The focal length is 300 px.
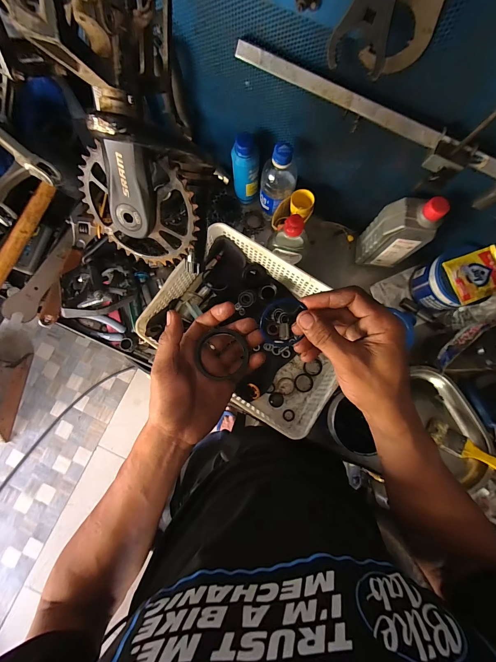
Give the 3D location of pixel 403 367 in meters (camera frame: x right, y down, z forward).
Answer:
(0.137, 0.032, 0.261)

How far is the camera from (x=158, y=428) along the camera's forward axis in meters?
0.299

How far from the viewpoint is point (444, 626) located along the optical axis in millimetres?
183

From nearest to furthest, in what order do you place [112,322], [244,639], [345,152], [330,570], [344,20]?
[244,639] < [330,570] < [344,20] < [345,152] < [112,322]

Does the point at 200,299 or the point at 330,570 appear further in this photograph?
the point at 200,299

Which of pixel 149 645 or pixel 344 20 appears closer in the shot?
pixel 149 645

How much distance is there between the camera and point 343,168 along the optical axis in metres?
0.496

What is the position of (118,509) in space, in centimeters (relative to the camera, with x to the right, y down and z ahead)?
(-13.7, 18.8, 31.3)

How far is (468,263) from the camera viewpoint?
1.654 ft

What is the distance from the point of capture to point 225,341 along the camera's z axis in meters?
0.357

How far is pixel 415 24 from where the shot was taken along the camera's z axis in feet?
0.956

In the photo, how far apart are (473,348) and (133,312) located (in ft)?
1.859

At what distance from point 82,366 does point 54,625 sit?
1.238 meters

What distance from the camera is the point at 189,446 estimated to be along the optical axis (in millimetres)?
320

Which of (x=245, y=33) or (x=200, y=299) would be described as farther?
(x=200, y=299)

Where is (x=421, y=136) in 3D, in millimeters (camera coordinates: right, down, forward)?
(214, -241, 366)

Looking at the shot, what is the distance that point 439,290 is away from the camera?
20.15 inches

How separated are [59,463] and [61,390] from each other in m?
0.318

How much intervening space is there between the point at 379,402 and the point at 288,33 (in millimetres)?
422

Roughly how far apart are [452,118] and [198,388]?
449 mm

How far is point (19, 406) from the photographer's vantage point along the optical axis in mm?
1329

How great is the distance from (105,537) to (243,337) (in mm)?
254

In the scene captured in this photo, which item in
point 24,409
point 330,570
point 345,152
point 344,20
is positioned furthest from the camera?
point 24,409
